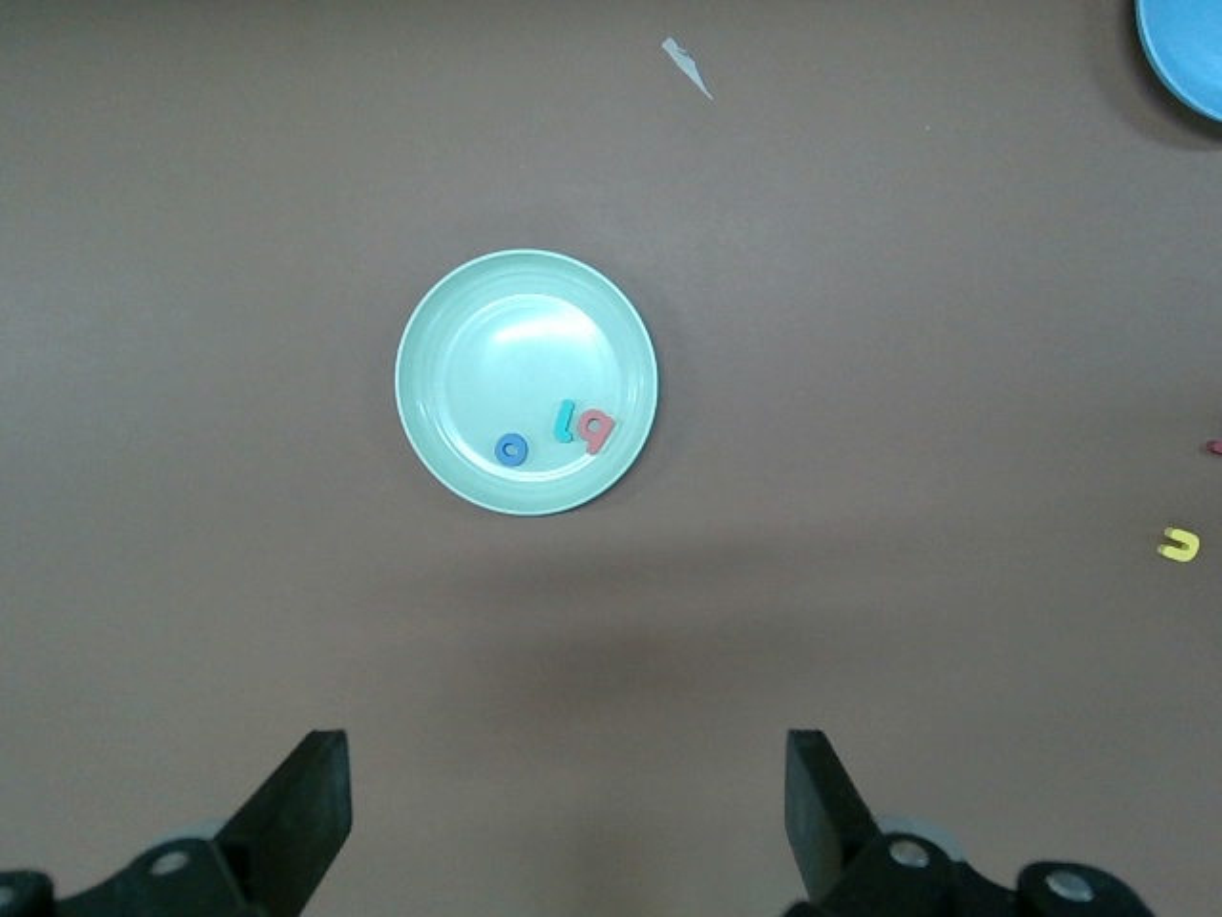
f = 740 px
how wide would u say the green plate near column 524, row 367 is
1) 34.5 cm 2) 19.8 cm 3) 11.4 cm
2
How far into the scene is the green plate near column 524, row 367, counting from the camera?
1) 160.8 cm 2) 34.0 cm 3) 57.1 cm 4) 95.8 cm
3
